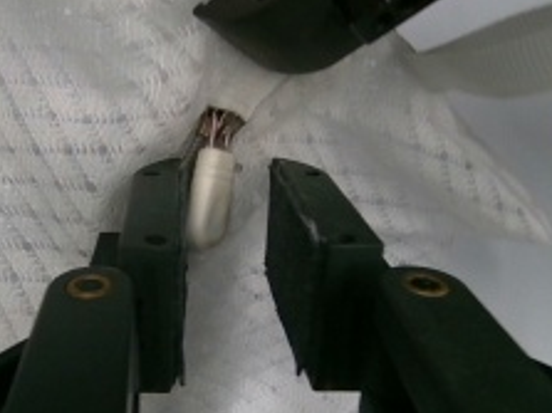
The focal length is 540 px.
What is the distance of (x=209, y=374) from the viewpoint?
0.404 feet

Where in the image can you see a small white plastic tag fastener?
(214, 191)

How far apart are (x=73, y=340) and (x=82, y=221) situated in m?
0.058

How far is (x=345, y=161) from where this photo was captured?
0.157m

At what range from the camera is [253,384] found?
0.126 m

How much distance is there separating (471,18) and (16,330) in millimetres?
186

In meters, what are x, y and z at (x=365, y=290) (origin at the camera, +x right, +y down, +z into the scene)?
(0.012, 0.012, 0.081)

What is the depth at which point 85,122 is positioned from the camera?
0.119 meters

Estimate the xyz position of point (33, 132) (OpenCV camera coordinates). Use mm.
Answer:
(-56, -17, 117)

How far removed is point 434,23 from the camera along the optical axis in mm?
198

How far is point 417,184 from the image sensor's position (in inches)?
6.46

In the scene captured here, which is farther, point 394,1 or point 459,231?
point 459,231

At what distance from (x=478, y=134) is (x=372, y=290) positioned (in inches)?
4.75

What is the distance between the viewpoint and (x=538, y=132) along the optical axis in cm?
19.8

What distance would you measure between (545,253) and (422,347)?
0.431 ft

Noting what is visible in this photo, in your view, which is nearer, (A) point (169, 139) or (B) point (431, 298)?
(B) point (431, 298)

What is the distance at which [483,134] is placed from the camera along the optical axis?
18.8 cm

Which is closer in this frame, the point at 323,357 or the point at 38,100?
the point at 323,357
